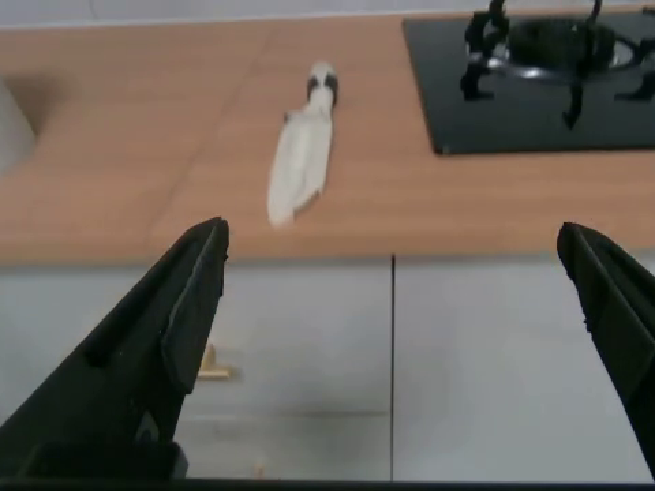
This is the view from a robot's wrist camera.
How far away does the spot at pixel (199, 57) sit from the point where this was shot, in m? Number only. 0.523
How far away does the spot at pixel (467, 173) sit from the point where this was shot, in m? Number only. 0.316
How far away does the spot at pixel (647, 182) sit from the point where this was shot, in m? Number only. 0.297
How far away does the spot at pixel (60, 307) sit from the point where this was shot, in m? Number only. 0.404
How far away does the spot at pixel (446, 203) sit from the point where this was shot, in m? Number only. 0.297
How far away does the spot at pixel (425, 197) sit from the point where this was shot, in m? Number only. 0.303
